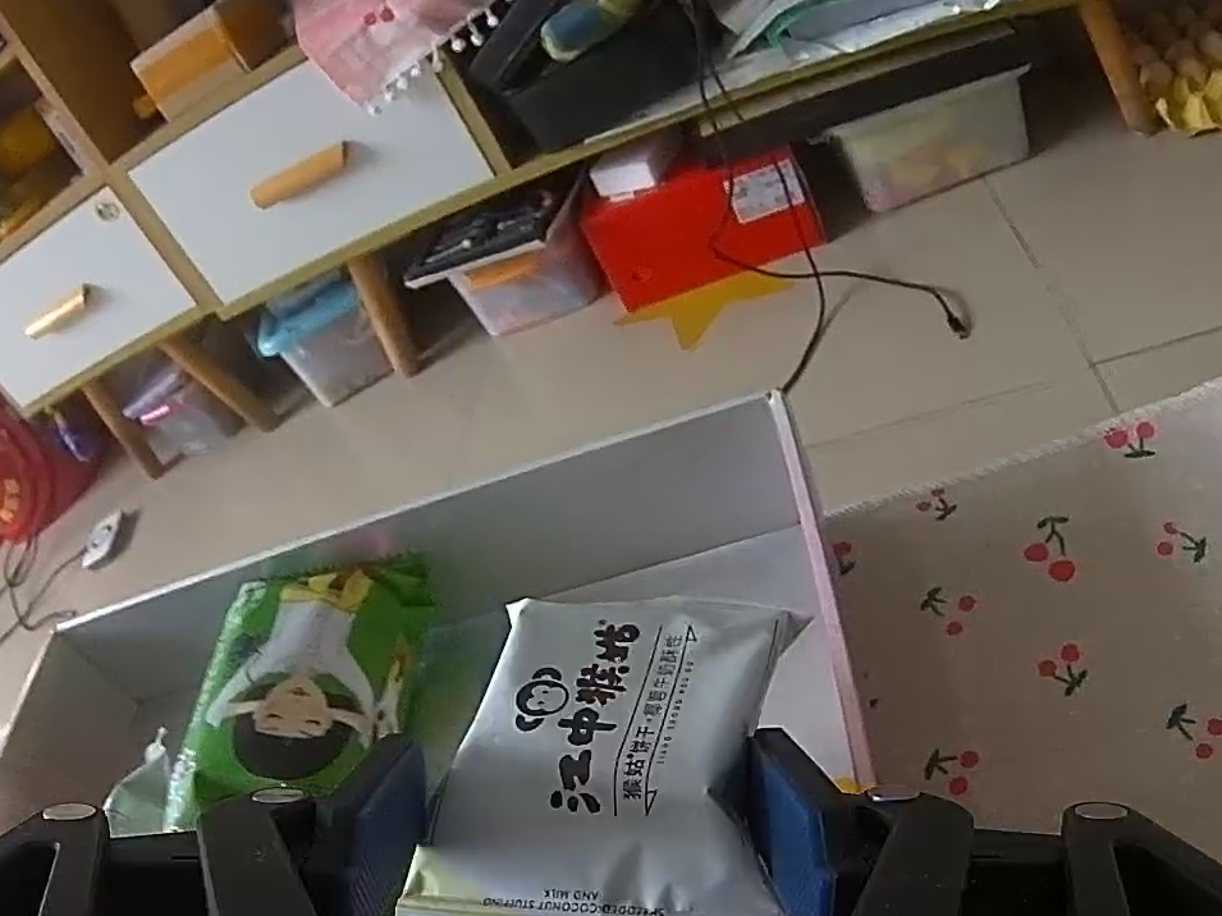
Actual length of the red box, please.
Best guess, 8.8 inches.
